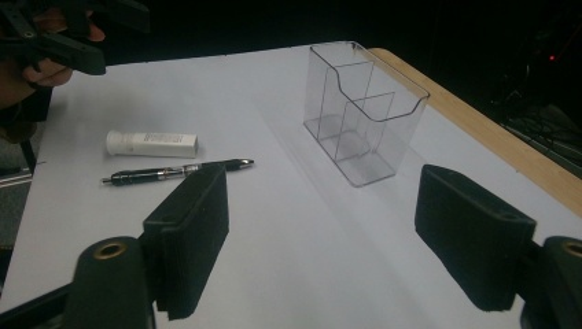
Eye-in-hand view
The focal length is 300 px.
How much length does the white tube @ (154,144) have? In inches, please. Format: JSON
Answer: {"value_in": 3.6}
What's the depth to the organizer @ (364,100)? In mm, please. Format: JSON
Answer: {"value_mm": 297}
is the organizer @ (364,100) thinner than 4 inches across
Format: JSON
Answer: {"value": false}
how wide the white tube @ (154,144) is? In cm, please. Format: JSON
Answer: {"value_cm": 2.4}
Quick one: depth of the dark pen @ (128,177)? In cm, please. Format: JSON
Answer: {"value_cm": 29.3}
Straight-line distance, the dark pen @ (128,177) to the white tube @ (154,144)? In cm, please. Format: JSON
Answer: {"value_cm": 4.4}
